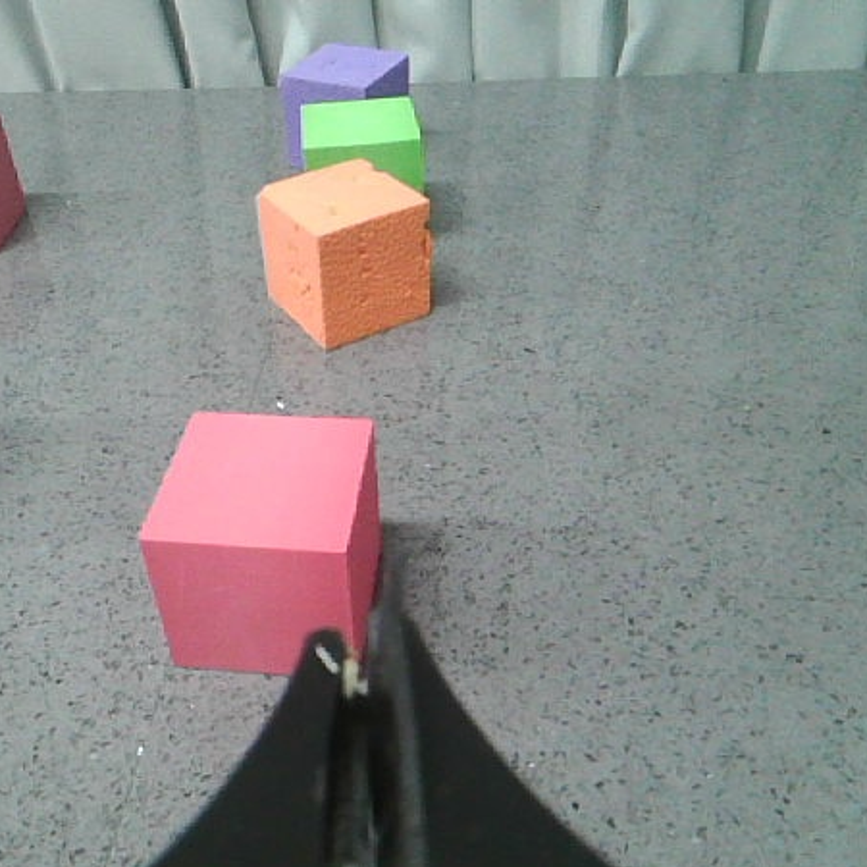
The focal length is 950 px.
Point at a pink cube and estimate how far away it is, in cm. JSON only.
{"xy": [261, 538], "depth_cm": 27.2}
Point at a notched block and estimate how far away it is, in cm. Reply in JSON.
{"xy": [341, 230], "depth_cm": 41.6}
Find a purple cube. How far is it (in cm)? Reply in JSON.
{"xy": [341, 72], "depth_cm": 57.4}
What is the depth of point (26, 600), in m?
0.340
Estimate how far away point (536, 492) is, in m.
0.366
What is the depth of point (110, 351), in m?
0.461
